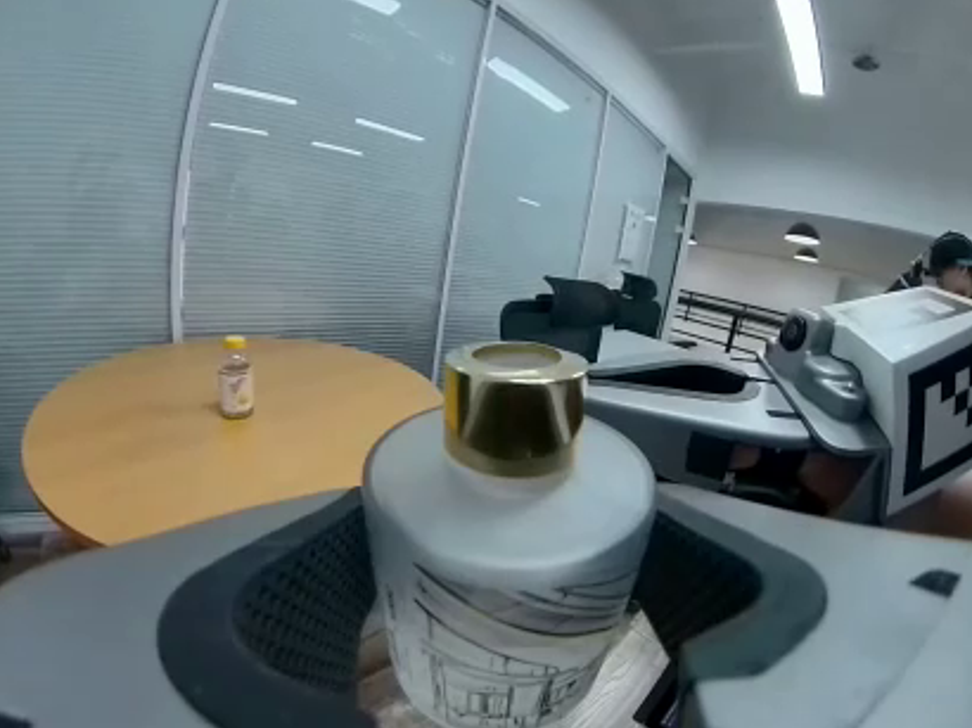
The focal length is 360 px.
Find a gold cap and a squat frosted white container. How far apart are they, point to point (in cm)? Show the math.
Gold cap: pixel (518, 406), depth ~ 6.1 cm
Squat frosted white container: pixel (508, 584), depth ~ 5.3 cm
Offset in the image plane ~ 3.1 cm
Depth offset = 6.1 - 5.3 = 0.8 cm
Distance = sqrt(offset in the image plane**2 + depth offset**2) = sqrt(3.1**2 + 0.8**2) = 3.2 cm
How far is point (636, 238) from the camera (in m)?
2.824
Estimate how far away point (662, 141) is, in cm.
277.2
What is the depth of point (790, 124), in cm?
284.4
